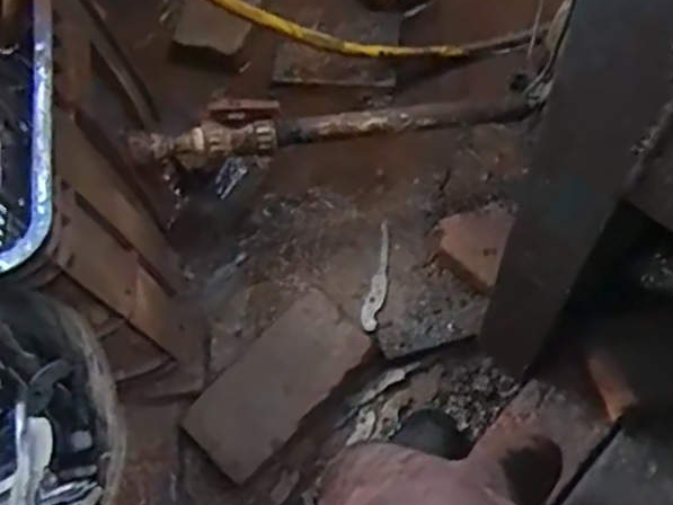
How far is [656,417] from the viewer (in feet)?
2.656

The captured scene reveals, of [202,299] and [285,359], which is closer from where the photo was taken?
[285,359]

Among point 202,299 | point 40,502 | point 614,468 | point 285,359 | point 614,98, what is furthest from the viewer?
point 202,299

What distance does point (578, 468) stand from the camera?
2.687 feet

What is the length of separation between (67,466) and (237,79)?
70.9 cm

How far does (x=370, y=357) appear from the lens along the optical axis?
0.899m

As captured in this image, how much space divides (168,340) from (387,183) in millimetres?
410

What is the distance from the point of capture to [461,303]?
3.093ft

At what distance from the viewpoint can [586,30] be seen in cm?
42.3

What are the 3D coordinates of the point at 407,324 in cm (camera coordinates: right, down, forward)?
(9.5, 9.5, 93.9)

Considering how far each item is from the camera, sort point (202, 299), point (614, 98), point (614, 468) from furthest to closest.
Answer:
1. point (202, 299)
2. point (614, 468)
3. point (614, 98)

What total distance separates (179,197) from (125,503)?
46.1 cm

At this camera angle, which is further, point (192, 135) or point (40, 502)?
point (192, 135)

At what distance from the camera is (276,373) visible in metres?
0.892

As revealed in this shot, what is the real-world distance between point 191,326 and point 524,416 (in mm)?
437

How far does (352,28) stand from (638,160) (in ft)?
2.666

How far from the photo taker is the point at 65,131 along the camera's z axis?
72.5 centimetres

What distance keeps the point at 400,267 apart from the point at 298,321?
0.187m

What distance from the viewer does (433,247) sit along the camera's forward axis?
102.2cm

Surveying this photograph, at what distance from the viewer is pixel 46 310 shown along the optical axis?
68.9 centimetres

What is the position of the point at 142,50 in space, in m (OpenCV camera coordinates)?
(-0.328, -0.345, 1.279)

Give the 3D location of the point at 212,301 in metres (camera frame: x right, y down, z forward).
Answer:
(-0.168, 0.069, 1.005)
